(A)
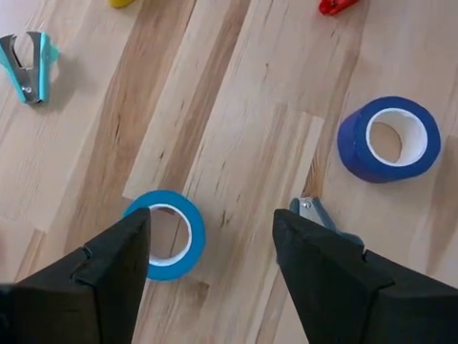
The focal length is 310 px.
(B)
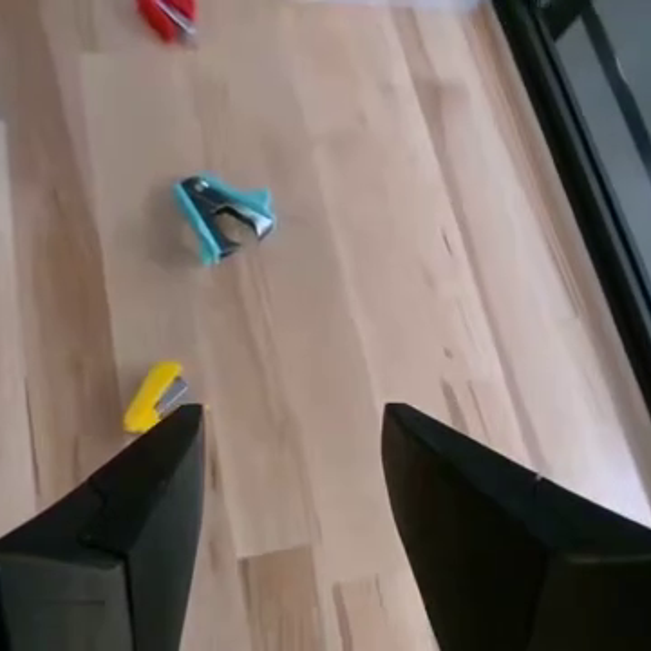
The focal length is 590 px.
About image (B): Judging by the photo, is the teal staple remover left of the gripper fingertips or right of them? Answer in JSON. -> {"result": "left"}
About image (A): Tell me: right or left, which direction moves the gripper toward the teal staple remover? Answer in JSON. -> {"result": "left"}
